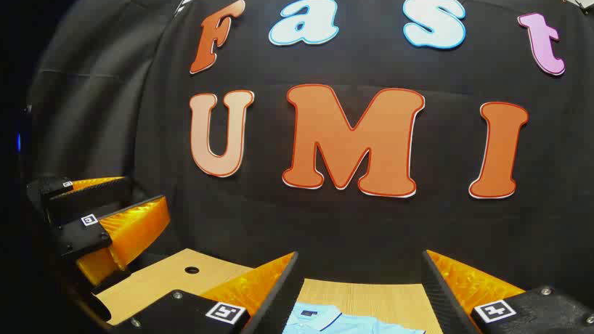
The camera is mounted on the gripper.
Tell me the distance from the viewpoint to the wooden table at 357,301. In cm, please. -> 55.7 centimetres
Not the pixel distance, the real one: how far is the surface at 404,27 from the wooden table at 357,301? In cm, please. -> 90.5 centimetres
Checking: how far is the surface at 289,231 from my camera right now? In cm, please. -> 68.2 centimetres
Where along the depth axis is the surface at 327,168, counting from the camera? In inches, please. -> 24.0 inches
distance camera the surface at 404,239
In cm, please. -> 58.0 centimetres
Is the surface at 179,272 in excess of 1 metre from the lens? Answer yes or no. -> no
